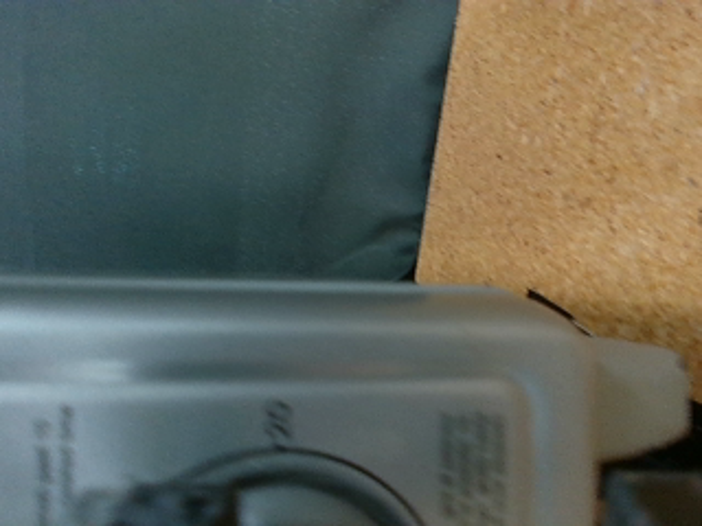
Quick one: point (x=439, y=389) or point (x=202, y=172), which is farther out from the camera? point (x=202, y=172)
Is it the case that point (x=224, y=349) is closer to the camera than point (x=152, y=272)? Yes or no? yes
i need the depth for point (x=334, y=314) 8.2 centimeters
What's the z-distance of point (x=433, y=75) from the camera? 33.8 centimeters
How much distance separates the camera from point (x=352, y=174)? 35.1 centimeters
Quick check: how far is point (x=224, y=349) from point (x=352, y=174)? 27.8 centimeters
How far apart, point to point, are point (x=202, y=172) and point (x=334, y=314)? 27.6 centimeters
